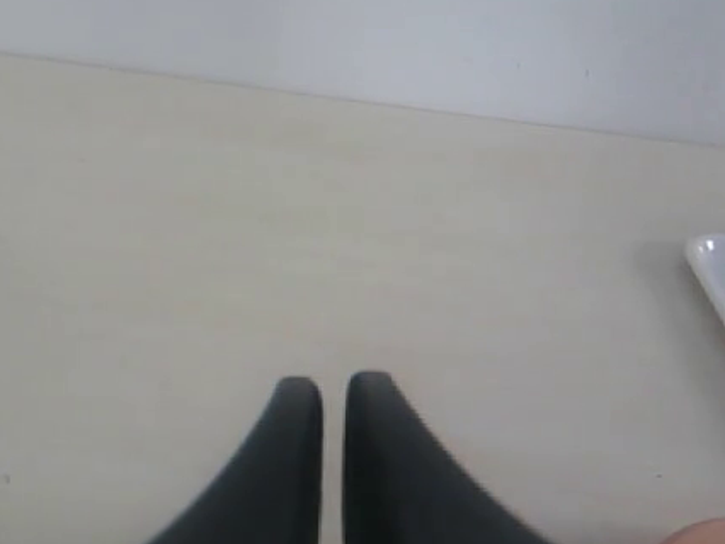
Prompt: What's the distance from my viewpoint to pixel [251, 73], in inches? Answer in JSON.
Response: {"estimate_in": 26.8}

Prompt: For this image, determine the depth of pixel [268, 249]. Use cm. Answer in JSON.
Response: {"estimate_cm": 49.2}

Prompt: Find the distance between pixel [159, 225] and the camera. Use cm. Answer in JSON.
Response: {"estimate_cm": 49.9}

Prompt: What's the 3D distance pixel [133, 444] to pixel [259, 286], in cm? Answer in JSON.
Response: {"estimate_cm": 12.8}

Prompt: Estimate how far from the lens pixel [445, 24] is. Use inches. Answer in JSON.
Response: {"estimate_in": 25.3}

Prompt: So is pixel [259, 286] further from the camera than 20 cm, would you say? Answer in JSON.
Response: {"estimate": true}

